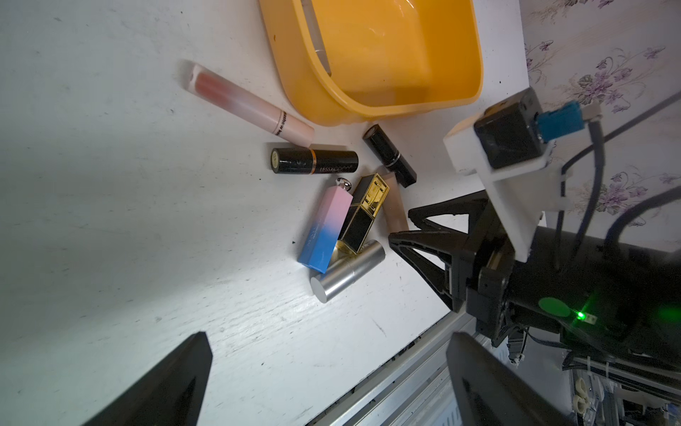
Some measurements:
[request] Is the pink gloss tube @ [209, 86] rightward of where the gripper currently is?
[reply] no
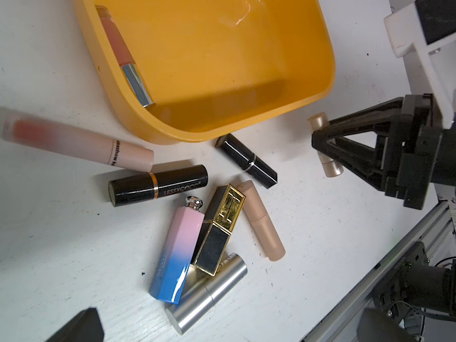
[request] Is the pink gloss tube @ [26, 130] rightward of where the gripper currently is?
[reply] no
